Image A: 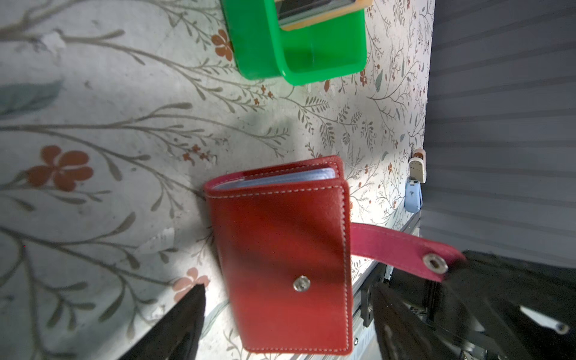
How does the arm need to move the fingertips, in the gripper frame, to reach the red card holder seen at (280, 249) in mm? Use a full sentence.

From the current fingertip position, the red card holder seen at (280, 249) is reached by moving 3 millimeters left, 13 millimeters up and 15 millimeters forward.

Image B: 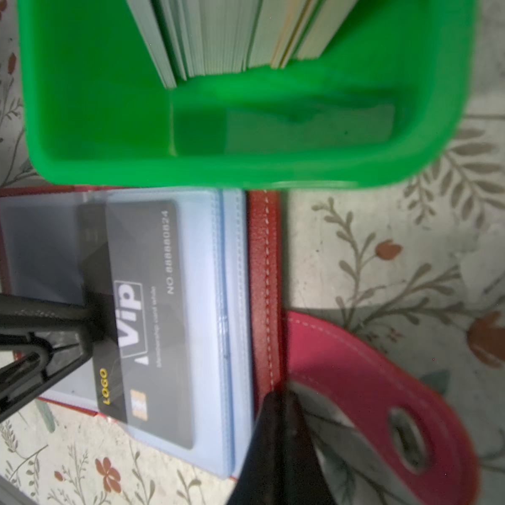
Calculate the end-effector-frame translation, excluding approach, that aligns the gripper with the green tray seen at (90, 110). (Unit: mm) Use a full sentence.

To face the green tray seen at (90, 110) head-on, the hand should translate 52 millimeters left and 84 millimeters up.

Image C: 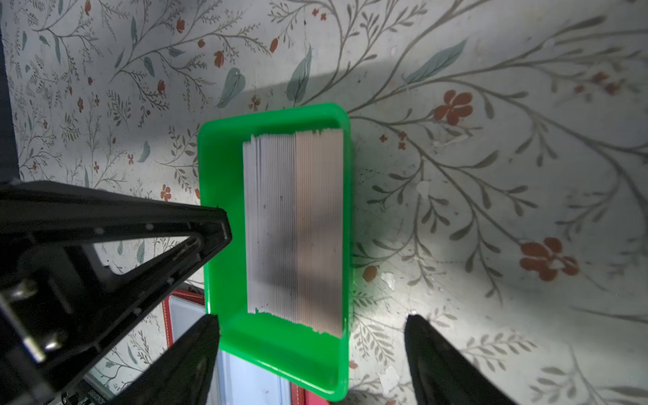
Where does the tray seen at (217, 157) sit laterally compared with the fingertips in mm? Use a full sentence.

Taken left-right from the claw, the tray seen at (217, 157) is located 58 millimeters left.

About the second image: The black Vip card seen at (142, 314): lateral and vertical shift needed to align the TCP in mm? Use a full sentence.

The alignment correction needed for the black Vip card seen at (142, 314) in the tool frame is 51 millimeters left and 18 millimeters up.

